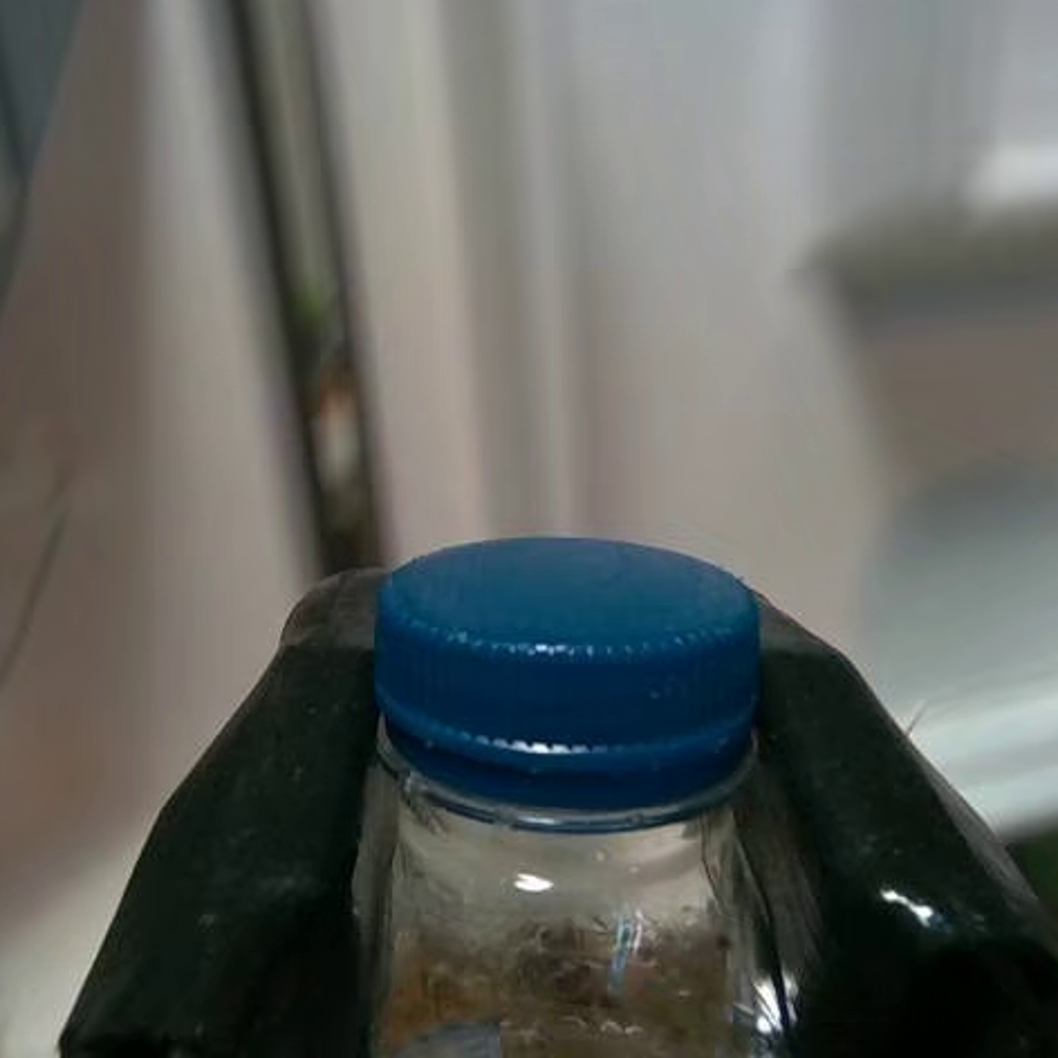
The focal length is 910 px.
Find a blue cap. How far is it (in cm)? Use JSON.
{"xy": [570, 675], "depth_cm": 5.9}
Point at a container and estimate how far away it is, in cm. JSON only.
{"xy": [606, 810], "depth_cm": 6.2}
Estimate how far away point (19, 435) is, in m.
0.389
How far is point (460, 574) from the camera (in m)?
0.074
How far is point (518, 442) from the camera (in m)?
0.323
